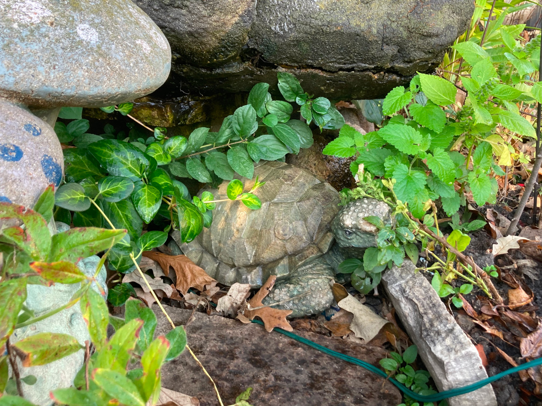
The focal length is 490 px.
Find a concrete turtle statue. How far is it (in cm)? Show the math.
Pixel: (285, 236)
Endpoints: (180, 246), (391, 220)
Size in the image = sqrt((391 - 180)^2 + (246 - 220)^2) = 213 px
Actual size ≈ 38.4 cm
Depth = focal length * actual size / size in the image = 490 * 38.4 / 213 = 88.3 cm
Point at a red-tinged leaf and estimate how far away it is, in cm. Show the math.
Pixel: (83, 243)
Endpoints: (51, 250), (126, 232)
Size in the image = sqrt((126 - 51)^2 + (250 - 232)^2) = 77 px
Actual size ≈ 7.0 cm
Depth = focal length * actual size / size in the image = 490 * 7.0 / 77 = 44.5 cm
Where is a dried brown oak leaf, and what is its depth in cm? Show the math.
Pixel: (181, 270)
Endpoints: (144, 251), (207, 284)
Size in the image = sqrt((207 - 144)^2 + (284 - 251)^2) = 71 px
Actual size ≈ 12.4 cm
Depth = focal length * actual size / size in the image = 490 * 12.4 / 71 = 85.6 cm
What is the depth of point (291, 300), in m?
0.847
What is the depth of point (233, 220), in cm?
89.7
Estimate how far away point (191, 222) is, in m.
0.766
